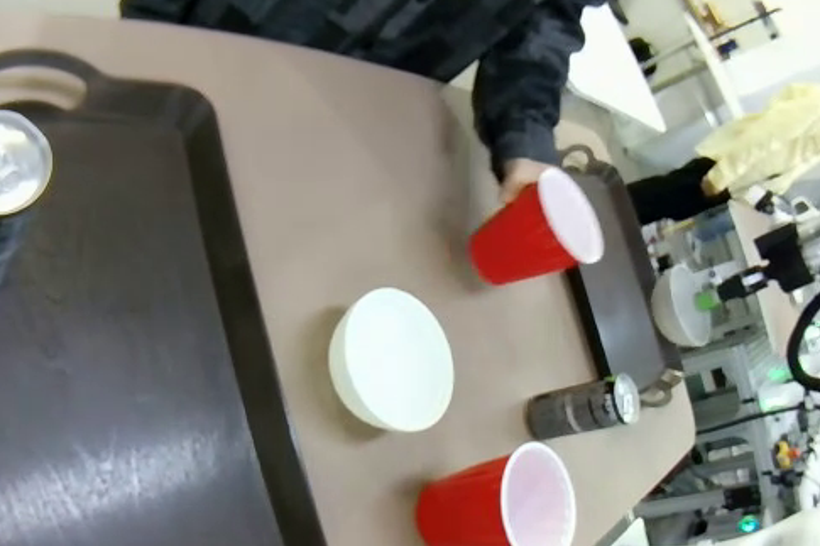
<question>Please work out how wide the red cup at column 546, row 232 is.</question>
<answer>8.3 cm</answer>
<question>How far would I have to move to get from the white bowl at column 393, row 364 to the red cup at column 546, row 232 in a straight line?</question>
<answer>19.7 cm</answer>
<question>How long is the red cup at column 546, row 232, as best you can tell?</question>
<answer>12.8 cm</answer>
